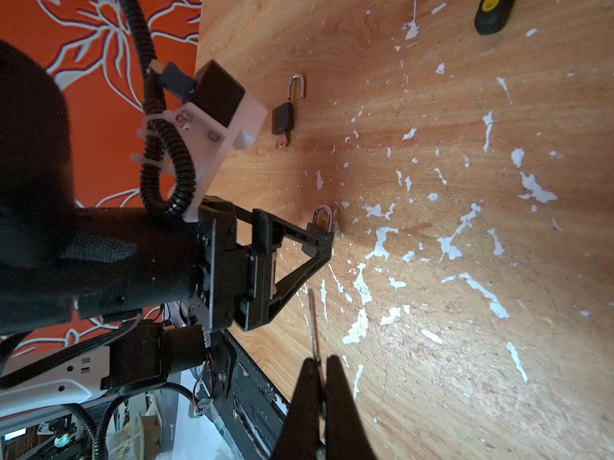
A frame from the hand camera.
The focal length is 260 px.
Query: Can you tell how far point (530,372) is from the camera?
A. 13.4 centimeters B. 5.3 centimeters C. 8.5 centimeters
Result: A
Query: Depth estimate for point (594,357), please.
A. 24.2 centimeters B. 5.6 centimeters C. 11.7 centimeters D. 2.7 centimeters
Result: C
Query: Estimate depth: point (243,71).
A. 8.8 centimeters B. 4.1 centimeters C. 41.2 centimeters D. 19.0 centimeters
Result: C
Query: Point (320,274) — depth?
A. 6.4 centimeters B. 12.9 centimeters C. 26.2 centimeters
Result: C
Query: What distance is point (506,16) from the camera at?
A. 14.2 centimeters B. 35.8 centimeters C. 22.5 centimeters
Result: A
Query: How far is point (98,228) from where the picture was taken?
A. 19.5 centimeters B. 9.2 centimeters C. 28.4 centimeters D. 13.4 centimeters
Result: D
